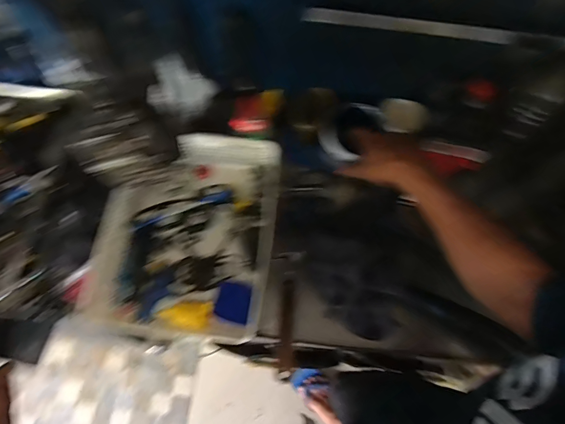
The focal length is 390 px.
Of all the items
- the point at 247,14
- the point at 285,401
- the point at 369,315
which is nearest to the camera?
the point at 247,14

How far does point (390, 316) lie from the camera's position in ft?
2.041

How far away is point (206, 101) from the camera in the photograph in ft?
2.187

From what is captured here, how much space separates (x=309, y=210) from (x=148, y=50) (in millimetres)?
360

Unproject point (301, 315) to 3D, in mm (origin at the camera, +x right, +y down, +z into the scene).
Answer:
(30, 169, 631)

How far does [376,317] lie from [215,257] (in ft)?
0.920

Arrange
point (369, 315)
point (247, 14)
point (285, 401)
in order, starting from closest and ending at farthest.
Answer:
point (247, 14)
point (369, 315)
point (285, 401)

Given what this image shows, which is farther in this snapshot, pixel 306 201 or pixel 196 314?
pixel 306 201

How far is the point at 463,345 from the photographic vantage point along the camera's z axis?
0.603 m

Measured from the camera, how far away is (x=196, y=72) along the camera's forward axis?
639 mm

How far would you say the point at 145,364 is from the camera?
1369 millimetres

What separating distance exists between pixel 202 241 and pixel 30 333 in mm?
457

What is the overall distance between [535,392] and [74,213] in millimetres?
651

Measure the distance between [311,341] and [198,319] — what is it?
0.586 ft

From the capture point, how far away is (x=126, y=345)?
137.2cm

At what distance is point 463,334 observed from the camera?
23.09 inches

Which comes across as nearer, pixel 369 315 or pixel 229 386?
pixel 369 315

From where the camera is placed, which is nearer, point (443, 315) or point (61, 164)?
point (443, 315)

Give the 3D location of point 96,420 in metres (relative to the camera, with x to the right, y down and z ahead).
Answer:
(-0.632, 0.711, 1.324)

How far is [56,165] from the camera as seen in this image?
0.656m

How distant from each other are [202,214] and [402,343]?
39.8 cm

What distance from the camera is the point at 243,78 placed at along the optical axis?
0.668m

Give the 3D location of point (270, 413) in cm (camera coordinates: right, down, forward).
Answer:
(-4.1, 67.8, 130.5)
